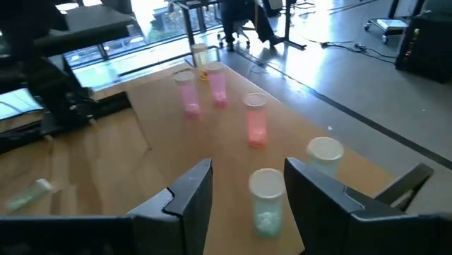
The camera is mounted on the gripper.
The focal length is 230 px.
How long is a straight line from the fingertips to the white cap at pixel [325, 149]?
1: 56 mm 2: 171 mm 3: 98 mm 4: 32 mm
3
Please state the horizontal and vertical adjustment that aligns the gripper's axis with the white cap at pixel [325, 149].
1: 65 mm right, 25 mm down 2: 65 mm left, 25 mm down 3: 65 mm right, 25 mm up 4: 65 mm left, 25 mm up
1
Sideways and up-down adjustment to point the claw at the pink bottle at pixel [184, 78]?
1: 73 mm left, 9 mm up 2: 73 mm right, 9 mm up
1
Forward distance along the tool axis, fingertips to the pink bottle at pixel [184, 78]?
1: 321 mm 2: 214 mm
2
